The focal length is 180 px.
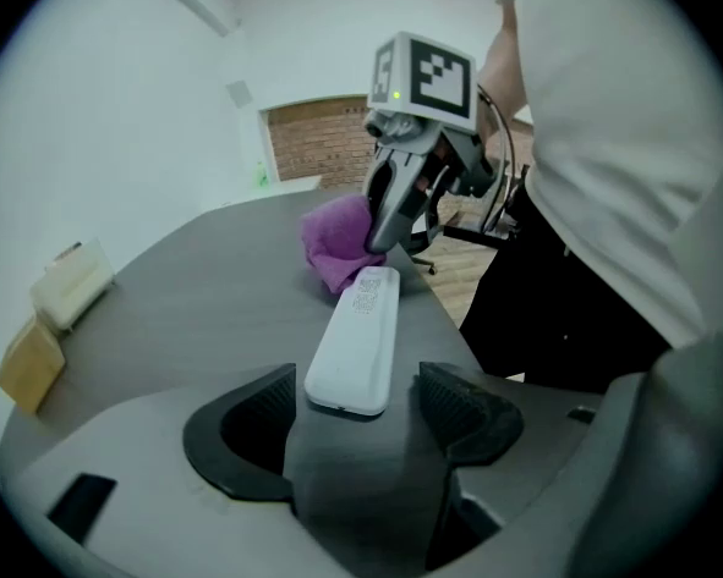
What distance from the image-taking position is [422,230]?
1026mm

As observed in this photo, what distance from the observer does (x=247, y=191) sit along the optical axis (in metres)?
1.14

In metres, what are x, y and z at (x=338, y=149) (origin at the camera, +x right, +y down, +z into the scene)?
(-0.211, -1.270, 1.418)

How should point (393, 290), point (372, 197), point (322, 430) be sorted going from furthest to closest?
point (372, 197), point (393, 290), point (322, 430)

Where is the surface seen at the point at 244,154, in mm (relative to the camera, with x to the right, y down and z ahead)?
(-913, -1032, 1076)

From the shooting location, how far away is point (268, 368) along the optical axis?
0.412ft

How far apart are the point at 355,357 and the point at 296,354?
55 mm

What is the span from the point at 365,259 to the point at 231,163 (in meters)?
1.42

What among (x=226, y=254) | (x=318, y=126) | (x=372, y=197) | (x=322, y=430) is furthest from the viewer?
(x=318, y=126)

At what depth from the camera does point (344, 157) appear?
1468 mm

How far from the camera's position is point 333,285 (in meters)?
0.17

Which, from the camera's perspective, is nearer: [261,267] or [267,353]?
[267,353]

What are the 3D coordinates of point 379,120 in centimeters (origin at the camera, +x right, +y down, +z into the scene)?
(1.7, -15.3, 12.9)

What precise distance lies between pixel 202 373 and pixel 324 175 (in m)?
1.83

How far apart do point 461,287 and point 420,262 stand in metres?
0.38

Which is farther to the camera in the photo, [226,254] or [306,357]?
[226,254]

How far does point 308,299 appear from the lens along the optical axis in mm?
182

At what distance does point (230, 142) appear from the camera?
885mm

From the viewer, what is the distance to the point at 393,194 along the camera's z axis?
0.14m

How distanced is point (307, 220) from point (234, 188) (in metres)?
1.30

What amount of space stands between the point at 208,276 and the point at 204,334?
5.09 inches

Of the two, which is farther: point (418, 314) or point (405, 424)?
point (418, 314)

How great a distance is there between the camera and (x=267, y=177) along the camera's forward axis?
1.28m
